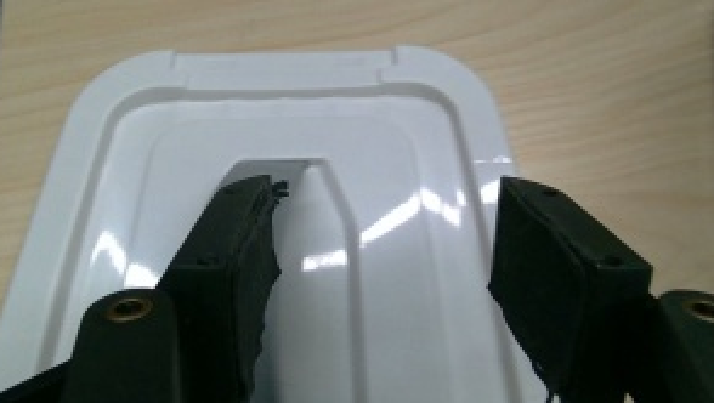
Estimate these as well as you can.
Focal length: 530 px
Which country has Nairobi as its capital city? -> Kenya
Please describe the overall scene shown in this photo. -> Two dark gripper jaws extend into the view from the lower part of the photo, with a gap between them. Beyond them is a glossy white object with rounded corners and a raised rim, which reflects bright patches of light. It rests on a light surface with a wood-grain pattern.
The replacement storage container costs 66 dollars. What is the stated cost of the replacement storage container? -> The replacement storage container costs 66 dollars.
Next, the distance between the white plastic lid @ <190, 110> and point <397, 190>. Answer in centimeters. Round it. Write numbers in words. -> nine centimetres
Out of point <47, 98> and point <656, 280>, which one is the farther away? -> point <47, 98>
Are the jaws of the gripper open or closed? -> Open, with a gap between them
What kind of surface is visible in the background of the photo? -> The background shows a light-coloured surface with a wood-grain pattern.
